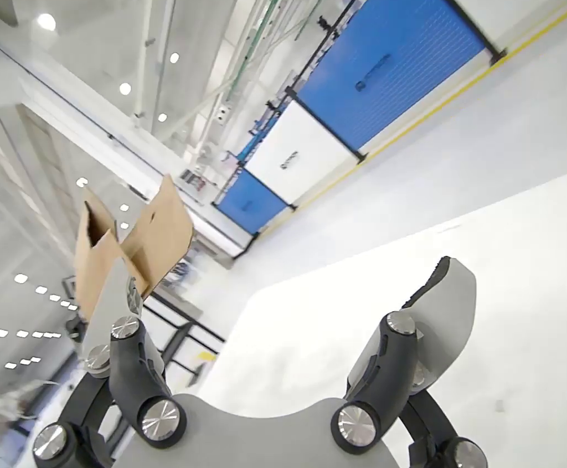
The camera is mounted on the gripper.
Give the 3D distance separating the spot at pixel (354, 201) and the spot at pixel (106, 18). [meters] 4.32 metres
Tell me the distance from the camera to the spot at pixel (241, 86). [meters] 5.62 metres
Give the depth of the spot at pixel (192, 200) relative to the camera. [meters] 4.30 metres
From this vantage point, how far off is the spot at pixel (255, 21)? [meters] 5.13 metres
